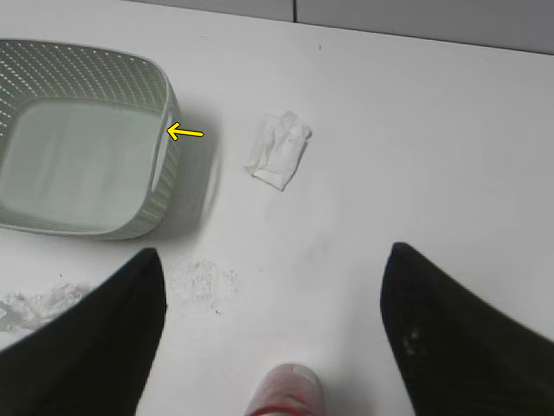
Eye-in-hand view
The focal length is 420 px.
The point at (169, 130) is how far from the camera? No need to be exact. About 33 cm
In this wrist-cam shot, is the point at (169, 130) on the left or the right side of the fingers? Left
